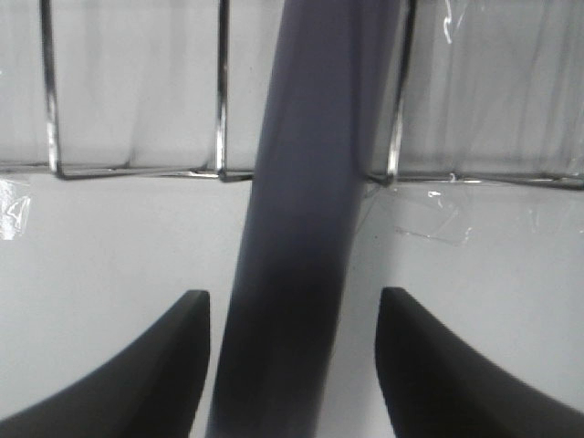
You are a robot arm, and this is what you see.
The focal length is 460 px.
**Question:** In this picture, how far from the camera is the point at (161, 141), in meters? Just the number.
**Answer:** 0.211

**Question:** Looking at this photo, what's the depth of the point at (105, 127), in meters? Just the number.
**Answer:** 0.213

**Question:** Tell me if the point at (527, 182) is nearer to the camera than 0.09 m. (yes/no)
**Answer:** no

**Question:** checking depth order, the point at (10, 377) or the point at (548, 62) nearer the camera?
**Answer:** point at (548, 62)

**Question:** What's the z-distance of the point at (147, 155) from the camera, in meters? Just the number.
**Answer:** 0.213

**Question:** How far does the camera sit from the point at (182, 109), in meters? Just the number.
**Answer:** 0.207

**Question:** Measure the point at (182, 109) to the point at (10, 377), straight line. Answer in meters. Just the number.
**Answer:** 0.172

